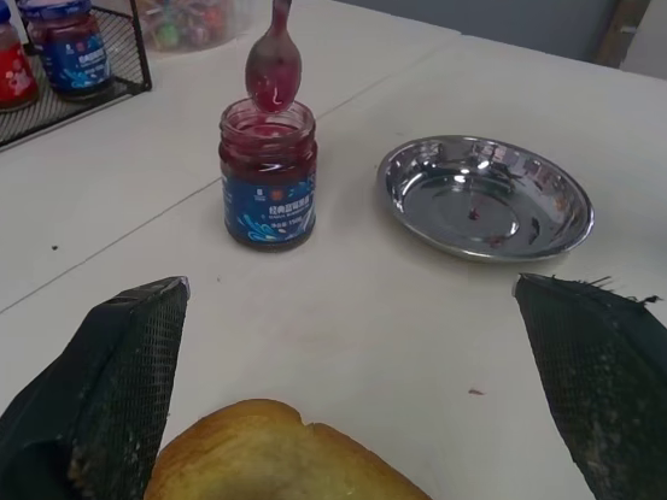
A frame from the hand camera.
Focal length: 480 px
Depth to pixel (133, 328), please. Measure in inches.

I'd say 2.9 inches.

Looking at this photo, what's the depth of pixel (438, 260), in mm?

The depth is 303 millimetres.

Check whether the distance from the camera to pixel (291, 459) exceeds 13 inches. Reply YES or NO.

NO

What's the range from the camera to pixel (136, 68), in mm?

508 millimetres from the camera.

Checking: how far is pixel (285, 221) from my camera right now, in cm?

The depth is 28.4 centimetres.

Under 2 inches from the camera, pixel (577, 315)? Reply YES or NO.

NO

